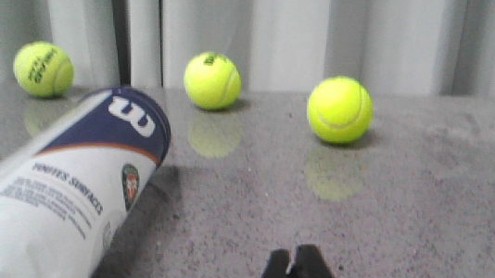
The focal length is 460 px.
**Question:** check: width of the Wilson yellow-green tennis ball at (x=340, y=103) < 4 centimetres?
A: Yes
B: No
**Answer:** B: No

